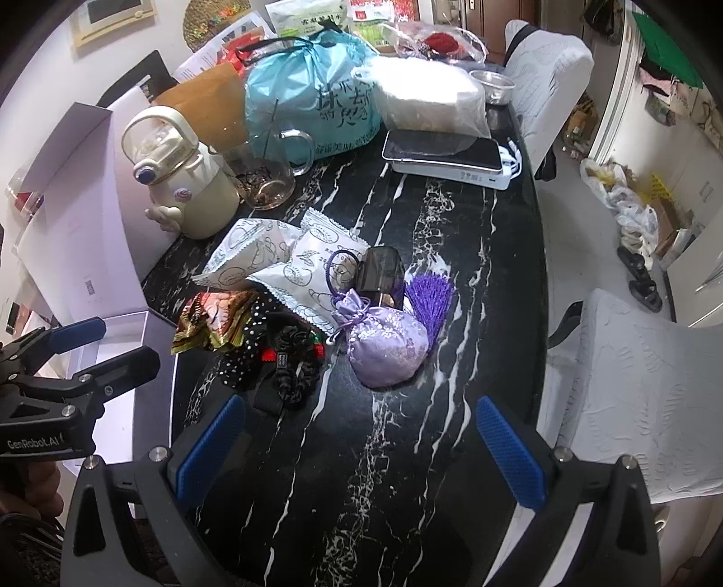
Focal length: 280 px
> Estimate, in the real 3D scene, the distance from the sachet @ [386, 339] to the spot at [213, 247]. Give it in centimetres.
27.5 centimetres
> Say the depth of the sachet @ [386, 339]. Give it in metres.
0.198 metres
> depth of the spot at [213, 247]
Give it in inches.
13.0 inches
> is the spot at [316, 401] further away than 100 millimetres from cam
yes
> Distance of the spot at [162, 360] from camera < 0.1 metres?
no
